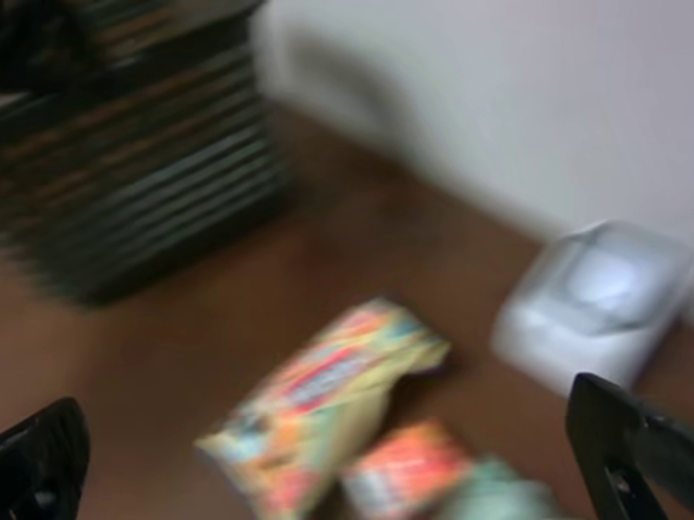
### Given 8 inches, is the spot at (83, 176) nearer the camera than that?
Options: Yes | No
No

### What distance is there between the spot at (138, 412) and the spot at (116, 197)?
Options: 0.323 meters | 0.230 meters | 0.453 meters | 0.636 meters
0.230 meters

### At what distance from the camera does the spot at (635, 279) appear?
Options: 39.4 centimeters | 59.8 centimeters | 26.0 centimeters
39.4 centimeters

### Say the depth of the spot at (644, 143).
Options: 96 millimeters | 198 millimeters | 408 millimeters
408 millimeters

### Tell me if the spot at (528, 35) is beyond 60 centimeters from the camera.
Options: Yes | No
No

